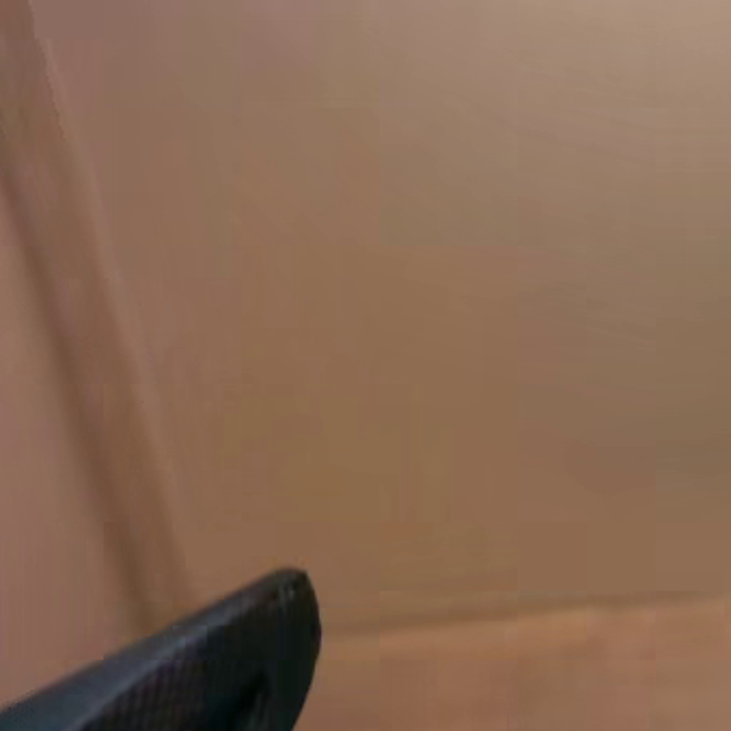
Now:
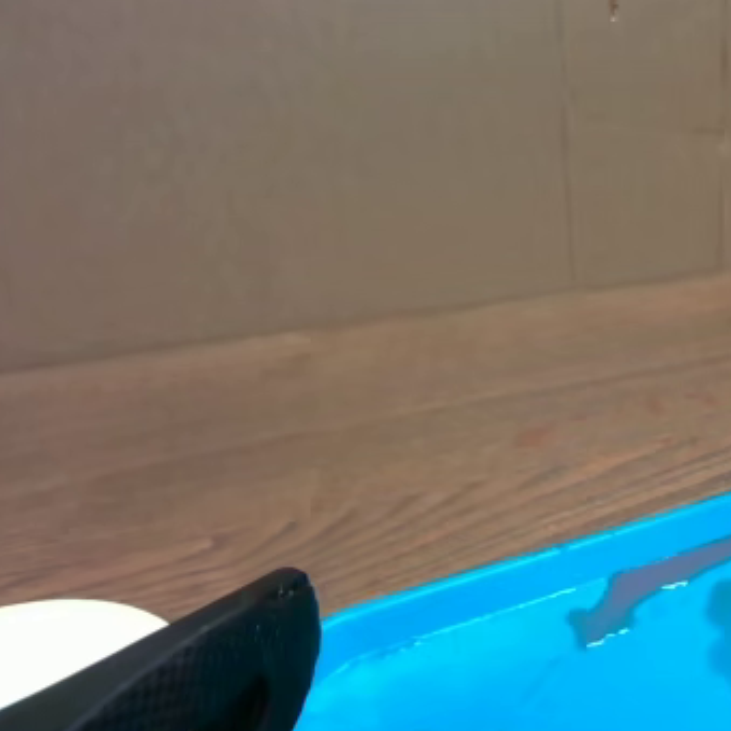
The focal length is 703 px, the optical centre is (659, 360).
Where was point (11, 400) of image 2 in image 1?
[411, 659]
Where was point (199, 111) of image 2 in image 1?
[539, 463]
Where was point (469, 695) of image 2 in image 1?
out of view
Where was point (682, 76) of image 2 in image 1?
out of view
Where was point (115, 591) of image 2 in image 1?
out of view
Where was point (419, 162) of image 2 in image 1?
[680, 490]
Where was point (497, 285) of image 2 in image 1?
out of view
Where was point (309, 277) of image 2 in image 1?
[597, 569]
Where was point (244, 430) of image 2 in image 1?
[560, 710]
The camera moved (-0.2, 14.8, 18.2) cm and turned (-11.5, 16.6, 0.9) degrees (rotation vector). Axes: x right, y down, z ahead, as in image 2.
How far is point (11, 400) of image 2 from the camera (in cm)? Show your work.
Match in image 1: (411, 659)
Lens distortion: too large to triangulate
Estimated depth ≈ 48.8 cm
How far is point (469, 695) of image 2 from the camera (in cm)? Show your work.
Match in image 1: out of view, so can't triangulate
Estimated depth ≈ 27.7 cm
